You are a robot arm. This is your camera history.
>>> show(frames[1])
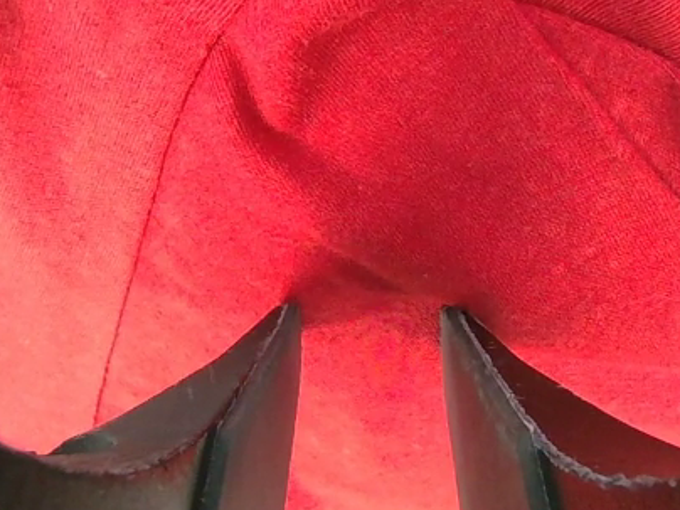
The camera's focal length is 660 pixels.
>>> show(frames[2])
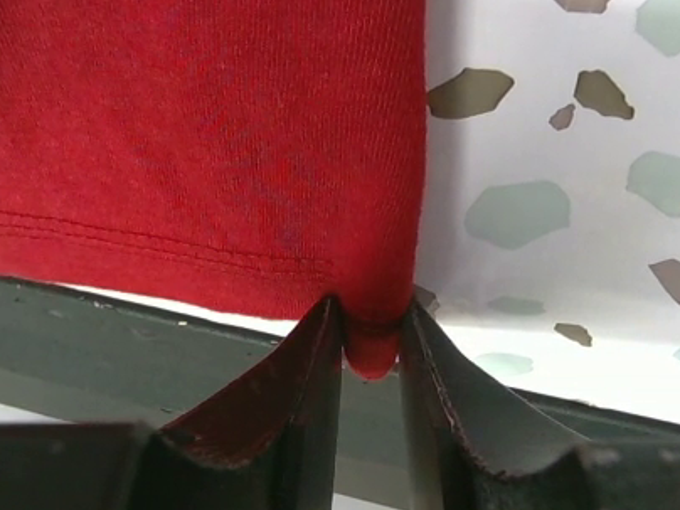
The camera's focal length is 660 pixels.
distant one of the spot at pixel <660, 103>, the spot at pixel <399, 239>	The spot at pixel <399, 239>.
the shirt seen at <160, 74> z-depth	10.4 centimetres.
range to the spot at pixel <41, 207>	13.7 centimetres.
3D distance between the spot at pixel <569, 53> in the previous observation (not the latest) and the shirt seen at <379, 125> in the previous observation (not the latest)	3.3 centimetres.
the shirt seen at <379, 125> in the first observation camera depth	11.4 centimetres.
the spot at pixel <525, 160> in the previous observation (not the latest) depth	11.4 centimetres.
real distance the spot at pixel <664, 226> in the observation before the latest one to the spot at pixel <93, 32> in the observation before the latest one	10.5 centimetres.
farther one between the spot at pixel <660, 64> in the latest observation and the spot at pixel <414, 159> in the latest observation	The spot at pixel <414, 159> in the latest observation.
